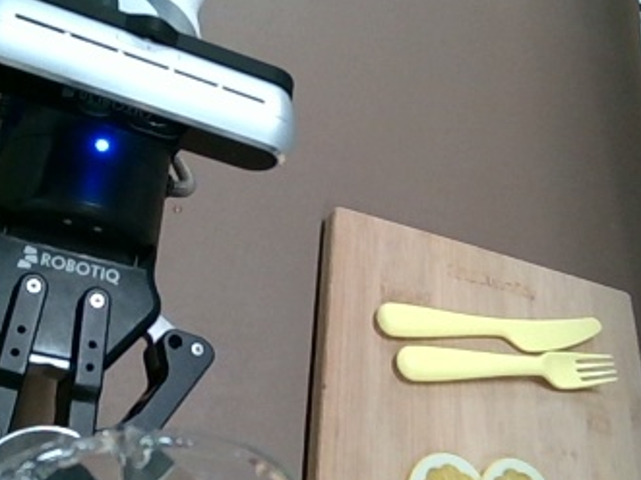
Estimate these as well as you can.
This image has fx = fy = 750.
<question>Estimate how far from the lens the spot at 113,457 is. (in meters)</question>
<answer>0.144</answer>
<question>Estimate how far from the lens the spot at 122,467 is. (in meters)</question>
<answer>0.144</answer>
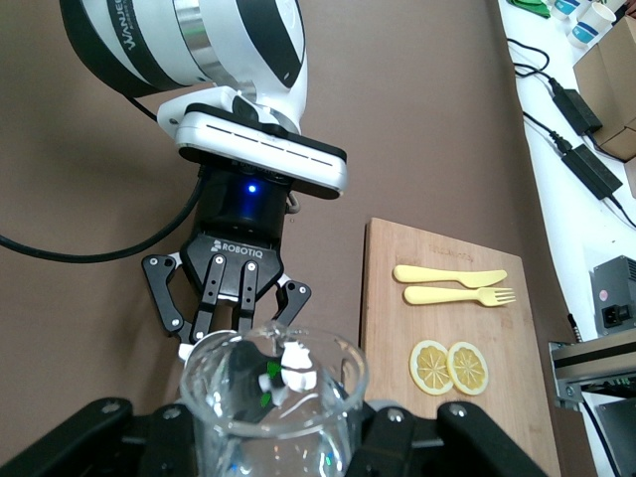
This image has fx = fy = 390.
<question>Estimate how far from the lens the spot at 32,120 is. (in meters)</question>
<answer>0.442</answer>
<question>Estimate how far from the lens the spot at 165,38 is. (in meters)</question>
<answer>0.255</answer>
